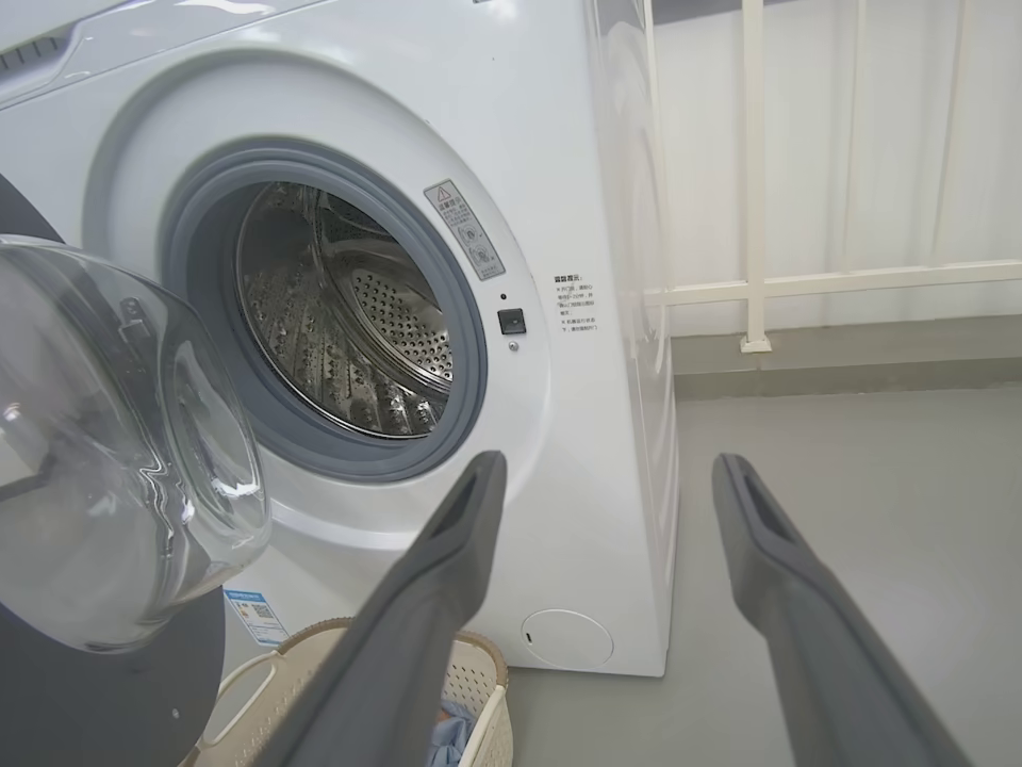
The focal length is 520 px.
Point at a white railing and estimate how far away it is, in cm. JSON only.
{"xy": [941, 270], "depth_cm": 107.5}
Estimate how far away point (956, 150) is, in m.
0.994
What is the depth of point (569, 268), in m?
0.383
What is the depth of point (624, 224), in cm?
39.4
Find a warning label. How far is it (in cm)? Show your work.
Position in the image: (445, 198)
Edge pixels: (436, 184), (496, 275)
Apparent size = √((496 − 436)² + (275 − 184)²) = 109 px
Actual size ≈ 8.0 cm
Depth = focal length × actual size / apparent size = 520 × 8.0 / 109 = 38.2 cm
